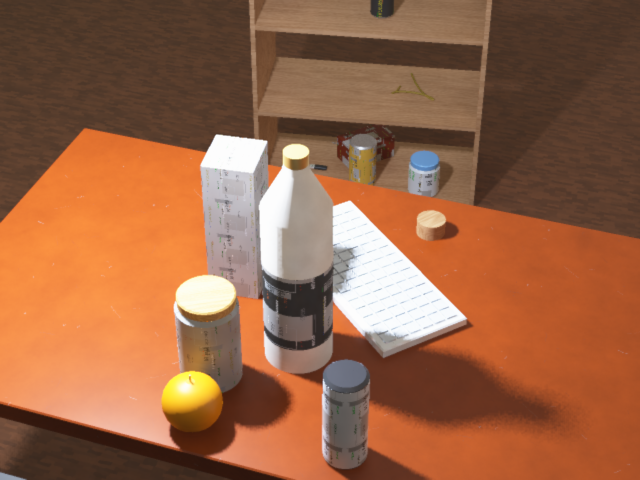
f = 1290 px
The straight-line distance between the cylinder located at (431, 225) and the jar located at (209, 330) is 1.5 ft.
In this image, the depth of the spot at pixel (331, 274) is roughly 5.2 ft.
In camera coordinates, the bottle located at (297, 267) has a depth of 5.0 ft.
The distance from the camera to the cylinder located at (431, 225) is 6.0 ft.
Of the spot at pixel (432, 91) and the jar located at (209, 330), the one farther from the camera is the spot at pixel (432, 91).
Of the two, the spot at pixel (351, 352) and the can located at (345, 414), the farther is the spot at pixel (351, 352).
